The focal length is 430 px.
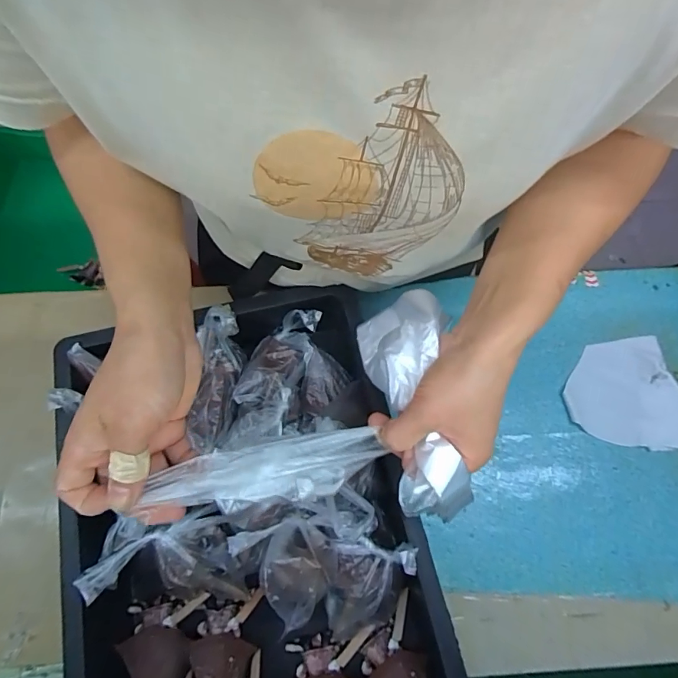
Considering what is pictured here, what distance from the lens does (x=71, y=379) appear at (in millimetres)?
430

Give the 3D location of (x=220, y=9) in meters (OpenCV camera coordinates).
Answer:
(-0.046, -0.127, 0.168)

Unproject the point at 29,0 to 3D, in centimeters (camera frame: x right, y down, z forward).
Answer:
(-13.0, -14.2, 18.3)

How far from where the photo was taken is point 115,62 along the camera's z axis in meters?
0.199

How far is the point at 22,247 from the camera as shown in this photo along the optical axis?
82.8 cm

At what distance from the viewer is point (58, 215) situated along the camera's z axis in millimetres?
853

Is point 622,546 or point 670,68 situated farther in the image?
point 622,546

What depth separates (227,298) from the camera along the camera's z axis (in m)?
0.477

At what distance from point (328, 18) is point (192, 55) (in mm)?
61

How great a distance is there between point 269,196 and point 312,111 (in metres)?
0.059

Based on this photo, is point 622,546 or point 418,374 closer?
point 418,374

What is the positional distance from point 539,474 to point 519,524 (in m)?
0.061

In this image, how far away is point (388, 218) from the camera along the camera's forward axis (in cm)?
26.7

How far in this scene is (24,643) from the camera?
430 mm

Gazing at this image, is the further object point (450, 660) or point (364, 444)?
point (450, 660)

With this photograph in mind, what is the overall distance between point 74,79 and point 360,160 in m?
0.150

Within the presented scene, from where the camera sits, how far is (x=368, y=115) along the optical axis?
0.663 feet

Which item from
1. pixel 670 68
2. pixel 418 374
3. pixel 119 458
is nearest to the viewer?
pixel 670 68

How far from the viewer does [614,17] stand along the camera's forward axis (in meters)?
0.165

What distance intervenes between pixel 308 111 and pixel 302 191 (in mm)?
48

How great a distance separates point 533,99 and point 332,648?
0.462 meters

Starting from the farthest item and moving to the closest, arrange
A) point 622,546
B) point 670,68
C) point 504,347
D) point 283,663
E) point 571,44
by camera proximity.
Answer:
point 622,546
point 283,663
point 504,347
point 670,68
point 571,44

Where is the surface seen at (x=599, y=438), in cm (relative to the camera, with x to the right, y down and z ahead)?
(30.7, 11.7, 51.2)
